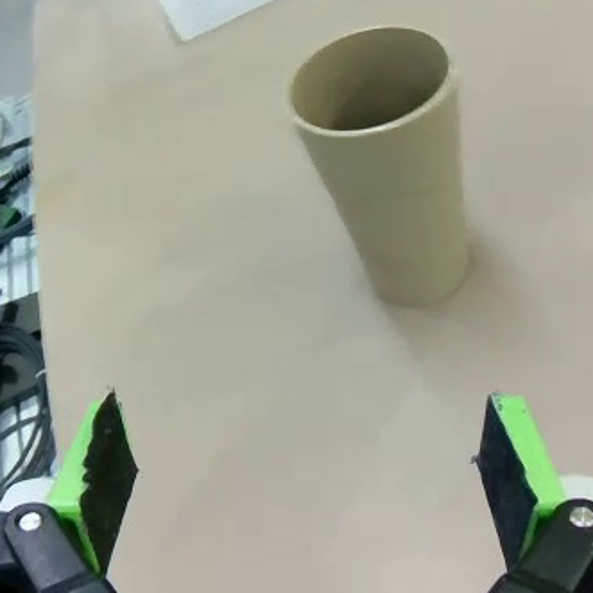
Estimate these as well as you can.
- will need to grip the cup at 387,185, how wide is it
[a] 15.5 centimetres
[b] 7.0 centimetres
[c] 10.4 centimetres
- b
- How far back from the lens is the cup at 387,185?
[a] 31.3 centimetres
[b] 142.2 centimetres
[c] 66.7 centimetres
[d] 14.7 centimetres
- a
